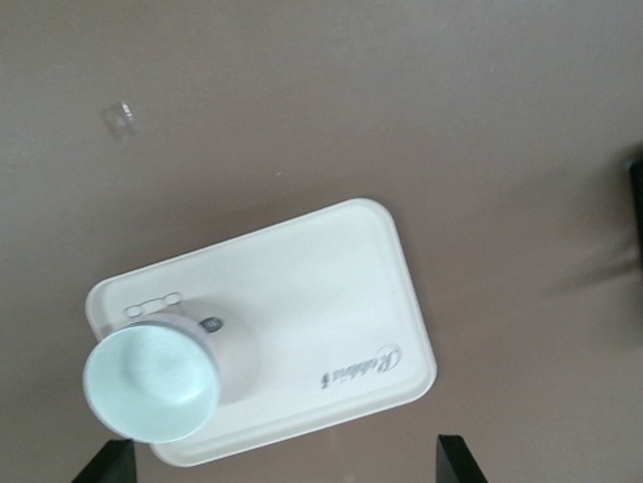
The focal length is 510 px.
am i left of the tray near column 328, row 313
1) No
2) Yes
Answer:
2
Estimate how far from the lens the tray near column 328, row 313 is.
1) 50 cm
2) 23 cm
Answer:
1
